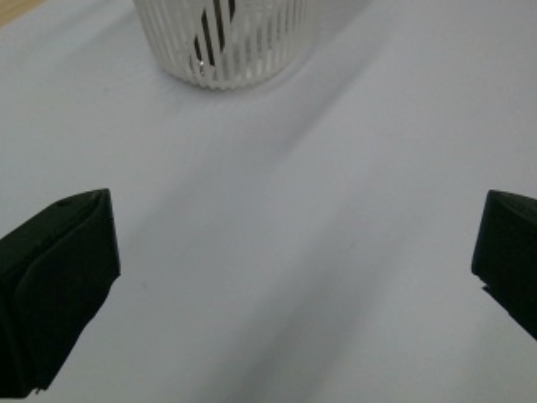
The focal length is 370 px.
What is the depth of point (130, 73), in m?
0.250
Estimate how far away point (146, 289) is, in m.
0.182
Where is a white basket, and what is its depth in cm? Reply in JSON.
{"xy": [224, 42], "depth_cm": 20.6}
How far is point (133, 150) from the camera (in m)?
0.220
